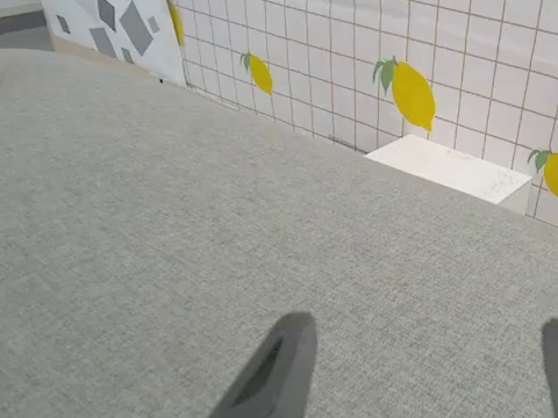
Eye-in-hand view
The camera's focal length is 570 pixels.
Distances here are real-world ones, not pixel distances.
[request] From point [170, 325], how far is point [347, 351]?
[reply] ~60 mm
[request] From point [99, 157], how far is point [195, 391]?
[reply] ~183 mm
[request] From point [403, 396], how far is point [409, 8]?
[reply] ~746 mm
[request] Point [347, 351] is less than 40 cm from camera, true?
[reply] Yes.
